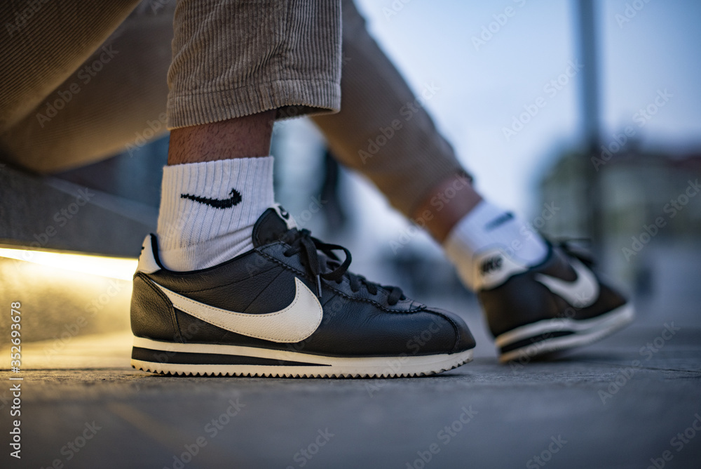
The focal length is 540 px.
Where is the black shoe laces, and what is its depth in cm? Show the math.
Location: (331, 264)
Opposite edges: (284, 237), (403, 299)
Span in pixels = √((403 − 284)² + (299 − 237)²) = 134 px
True span ≈ 11.8 cm
Depth = focal length × true span / span in pixels = 540 × 11.8 / 134 = 47.6 cm
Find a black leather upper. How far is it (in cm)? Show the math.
Location: (277, 290)
Opposite edges: (134, 284), (468, 329)
Span in pixels = √((468 − 134)² + (329 − 284)²) = 337 px
True span ≈ 28.6 cm
Depth = focal length × true span / span in pixels = 540 × 28.6 / 337 = 45.8 cm
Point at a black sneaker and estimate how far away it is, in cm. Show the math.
Location: (285, 315)
Opposite edges: (131, 304), (470, 335)
Span in pixels = √((470 − 131)² + (335 − 304)²) = 340 px
True span ≈ 28.9 cm
Depth = focal length × true span / span in pixels = 540 × 28.9 / 340 = 45.9 cm
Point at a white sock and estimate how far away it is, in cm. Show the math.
Location: (211, 210)
Opposite edges: (160, 259), (271, 156)
Span in pixels = √((271 − 160)² + (259 − 156)²) = 151 px
True span ≈ 12.8 cm
Depth = focal length × true span / span in pixels = 540 × 12.8 / 151 = 45.8 cm
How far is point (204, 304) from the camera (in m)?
0.458
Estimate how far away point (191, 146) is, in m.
0.453
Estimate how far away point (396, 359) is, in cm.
46.4
